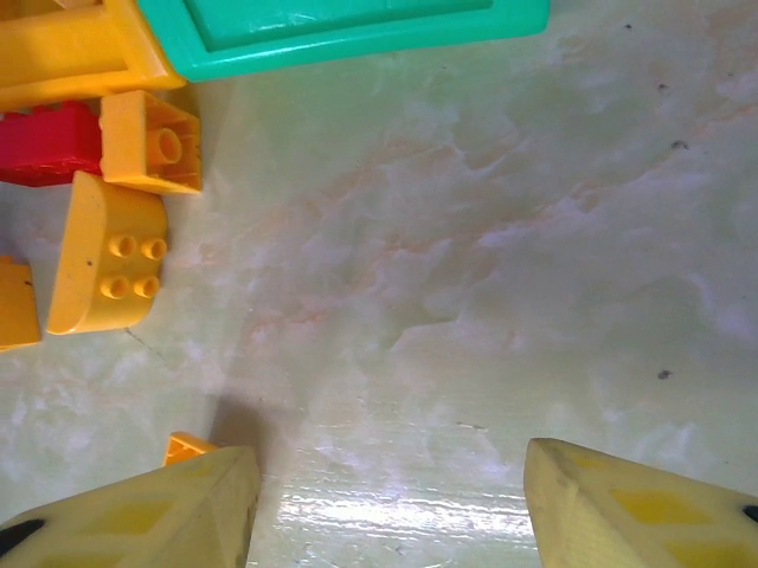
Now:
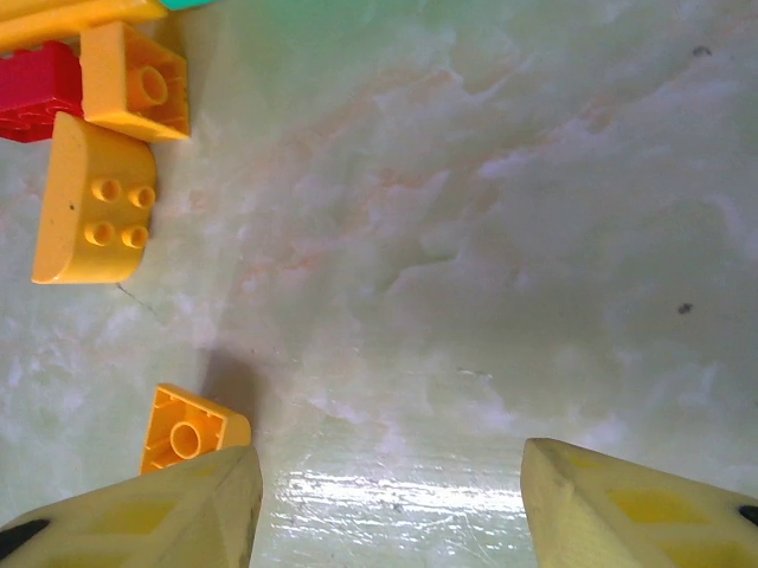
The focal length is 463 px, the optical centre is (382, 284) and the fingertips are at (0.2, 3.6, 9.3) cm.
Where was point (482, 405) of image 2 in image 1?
[480, 456]
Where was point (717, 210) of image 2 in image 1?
[692, 287]
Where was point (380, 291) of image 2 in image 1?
[385, 348]
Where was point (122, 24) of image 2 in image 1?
[143, 92]
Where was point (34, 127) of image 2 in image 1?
[46, 175]
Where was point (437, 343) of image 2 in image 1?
[438, 398]
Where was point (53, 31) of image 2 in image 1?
[74, 93]
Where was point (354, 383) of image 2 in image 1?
[359, 433]
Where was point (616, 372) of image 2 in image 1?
[602, 430]
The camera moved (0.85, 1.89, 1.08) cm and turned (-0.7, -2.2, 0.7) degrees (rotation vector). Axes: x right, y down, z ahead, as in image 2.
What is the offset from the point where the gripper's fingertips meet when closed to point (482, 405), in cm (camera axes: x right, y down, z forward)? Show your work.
In image 1: (480, 456)
Lens distortion: small
With the camera's turn undone = (480, 456) rotated by (0.7, 2.2, -0.7) degrees = (500, 450)
Parallax in y = 450 - 405 = 45 px
Pixels from centre = 450 - 284 = 166 px
Depth = (focal length * move down - pixels from centre * move ahead) / parallax = (463 * 1.89 - 166 * 1.08) / 45 = (875.07 - 179.28) / 45 = 695.79 / 45 = 15.5 cm
Right of the camera = (x - centre x) * depth / focal length = (482 - 382) * 15.5 / 463 = 3.3 cm
Down from the camera = (y - centre y) * depth / focal length = (405 - 284) * 15.5 / 463 = 4.1 cm
From the fingertips = (right, down, depth) - fingertips = (3.3, 4.1, 15.5) - (0.2, 3.6, 9.3) = (3.1, 0.5, 6.2) cm
If I closed now, would that point be between the fingertips? no
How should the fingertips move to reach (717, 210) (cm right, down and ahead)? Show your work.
In image 1: (692, 287)
Lens distortion: small
With the camera's turn undone = (692, 287) rotated by (0.7, 2.2, -0.7) degrees = (718, 277)
Parallax in y = 277 - 210 = 67 px
Pixels from centre = 277 - 284 = -7 px
Depth = (focal length * move down - pixels from centre * move ahead) / parallax = (463 * 1.89 - (-7) * 1.08) / 67 = (875.07 - (-7.56)) / 67 = 882.63 / 67 = 13.2 cm
Right of the camera: about 9.7 cm
Down from the camera: about -2.2 cm
From the fingertips = (right, down, depth) - fingertips = (9.7, -2.2, 13.2) - (0.2, 3.6, 9.3) = (9.5, -5.8, 3.9) cm
If I closed now, would that point be between the fingertips? no
